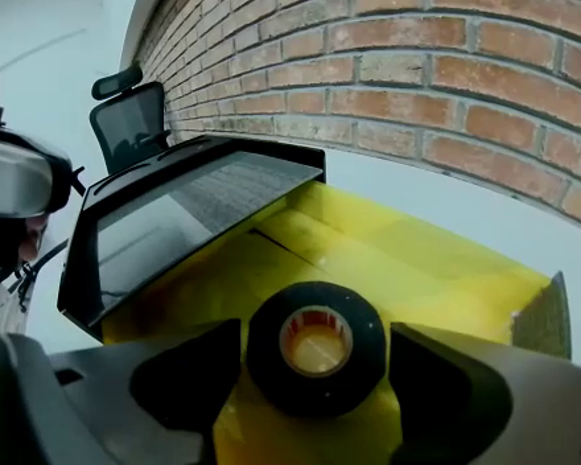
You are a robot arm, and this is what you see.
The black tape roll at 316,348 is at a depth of 10.3 cm.
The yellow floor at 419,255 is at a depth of 12.9 cm.
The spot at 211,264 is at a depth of 17.3 cm.
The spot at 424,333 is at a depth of 7.2 cm.
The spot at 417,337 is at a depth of 7.0 cm.
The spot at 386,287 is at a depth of 13.2 cm.
